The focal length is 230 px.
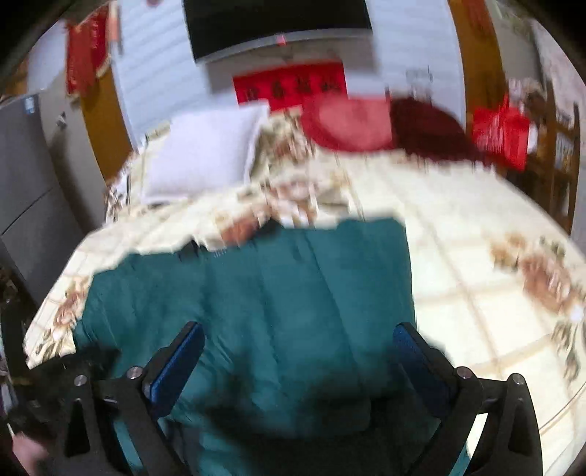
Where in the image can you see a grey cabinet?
[25, 189]

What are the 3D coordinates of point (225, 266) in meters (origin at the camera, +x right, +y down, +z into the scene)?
(-0.068, 0.006, 0.212)

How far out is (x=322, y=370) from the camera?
14.4 cm

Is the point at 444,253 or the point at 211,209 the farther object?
the point at 211,209

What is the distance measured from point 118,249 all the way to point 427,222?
0.71m

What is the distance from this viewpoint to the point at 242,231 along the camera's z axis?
0.40m

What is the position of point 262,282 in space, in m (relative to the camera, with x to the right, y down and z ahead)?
(-0.028, 0.020, 0.194)

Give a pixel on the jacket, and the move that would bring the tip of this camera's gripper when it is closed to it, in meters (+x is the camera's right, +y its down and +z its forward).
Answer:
(293,293), offset (-0.003, -0.009, 0.055)

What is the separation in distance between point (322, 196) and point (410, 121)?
0.70 metres

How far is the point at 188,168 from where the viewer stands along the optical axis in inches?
24.71

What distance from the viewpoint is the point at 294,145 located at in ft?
2.71

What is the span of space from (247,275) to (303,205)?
27.7 centimetres

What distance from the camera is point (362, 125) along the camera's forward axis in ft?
2.53

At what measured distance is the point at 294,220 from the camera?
39.9 cm

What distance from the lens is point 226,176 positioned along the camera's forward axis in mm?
639

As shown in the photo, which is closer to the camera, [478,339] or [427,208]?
[478,339]

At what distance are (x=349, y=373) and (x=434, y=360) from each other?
0.08 metres

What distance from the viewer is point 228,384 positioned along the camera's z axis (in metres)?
0.14

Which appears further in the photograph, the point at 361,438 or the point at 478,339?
the point at 478,339
